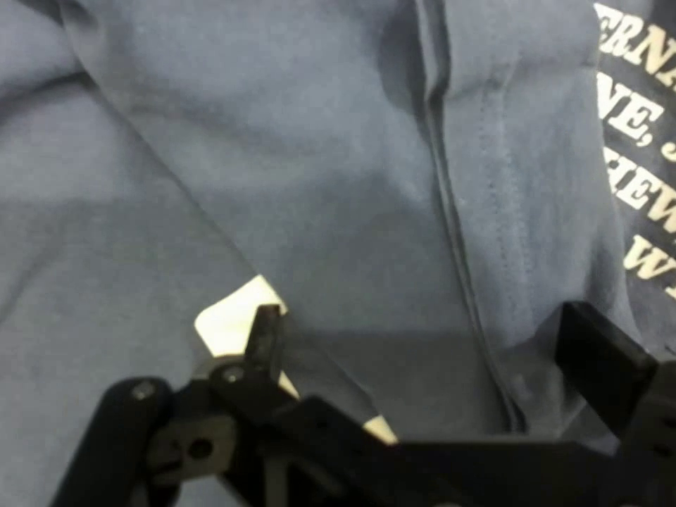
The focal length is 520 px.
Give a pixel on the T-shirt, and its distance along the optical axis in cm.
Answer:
(316, 168), 14.1 cm

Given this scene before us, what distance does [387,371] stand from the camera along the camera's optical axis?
15.6cm

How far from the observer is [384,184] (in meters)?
0.140

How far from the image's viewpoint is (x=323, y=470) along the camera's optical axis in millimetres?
82

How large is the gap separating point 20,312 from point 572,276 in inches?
6.48

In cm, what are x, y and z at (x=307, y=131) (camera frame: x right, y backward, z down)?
(-0.8, -13.8, -3.3)

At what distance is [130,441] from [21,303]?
9.1cm

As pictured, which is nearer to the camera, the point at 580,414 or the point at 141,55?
the point at 141,55

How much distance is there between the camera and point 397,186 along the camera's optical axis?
5.53 inches

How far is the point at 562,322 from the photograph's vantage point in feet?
0.490

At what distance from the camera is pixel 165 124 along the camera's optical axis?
0.142 meters

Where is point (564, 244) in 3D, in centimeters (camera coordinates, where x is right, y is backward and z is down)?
(6.1, -14.2, -0.2)

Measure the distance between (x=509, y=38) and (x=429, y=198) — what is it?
4.3 centimetres

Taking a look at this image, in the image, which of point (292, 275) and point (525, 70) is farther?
point (292, 275)

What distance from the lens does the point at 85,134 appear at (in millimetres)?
150

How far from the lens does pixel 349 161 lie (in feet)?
0.457
